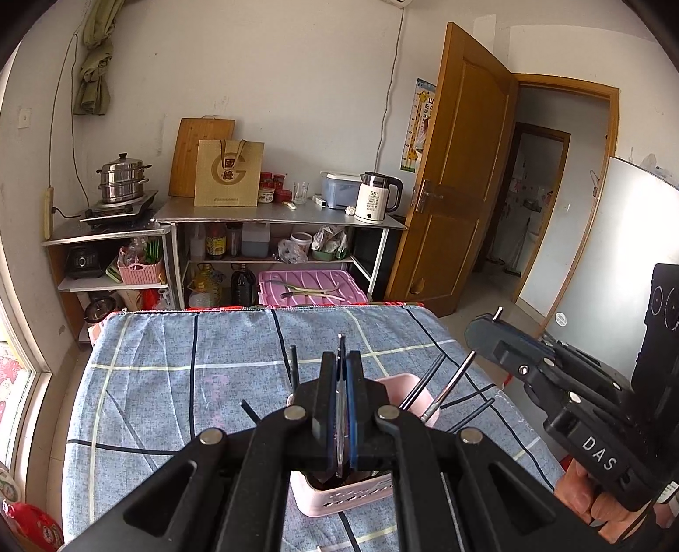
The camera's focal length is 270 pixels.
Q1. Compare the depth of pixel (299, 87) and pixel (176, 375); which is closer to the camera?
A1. pixel (176, 375)

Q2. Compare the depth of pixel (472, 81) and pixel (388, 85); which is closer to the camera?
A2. pixel (472, 81)

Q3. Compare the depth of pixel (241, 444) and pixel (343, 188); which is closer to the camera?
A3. pixel (241, 444)

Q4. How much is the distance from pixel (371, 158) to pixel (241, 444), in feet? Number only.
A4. 6

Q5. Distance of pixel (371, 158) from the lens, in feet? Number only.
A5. 5

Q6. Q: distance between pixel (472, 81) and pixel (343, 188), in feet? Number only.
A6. 3

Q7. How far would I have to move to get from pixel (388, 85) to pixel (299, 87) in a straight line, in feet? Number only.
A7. 2

